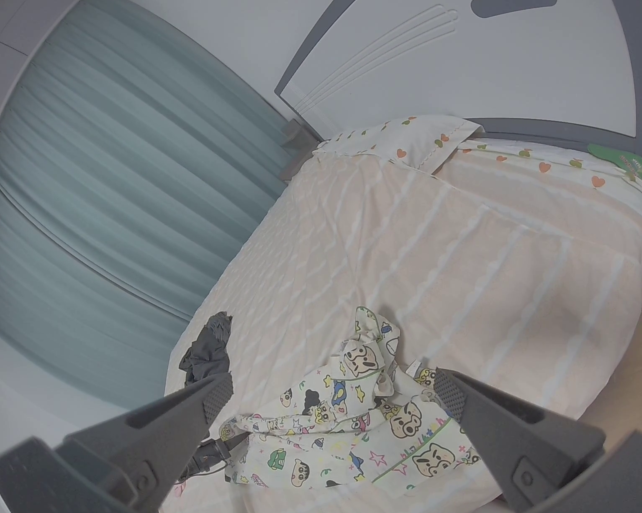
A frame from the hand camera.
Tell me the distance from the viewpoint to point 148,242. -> 1.347 metres
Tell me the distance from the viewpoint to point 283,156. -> 1.584 metres
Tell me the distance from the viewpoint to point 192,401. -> 0.059 metres
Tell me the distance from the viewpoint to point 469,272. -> 0.282 metres
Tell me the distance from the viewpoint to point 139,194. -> 1.215 metres
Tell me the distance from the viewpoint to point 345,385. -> 0.285 metres
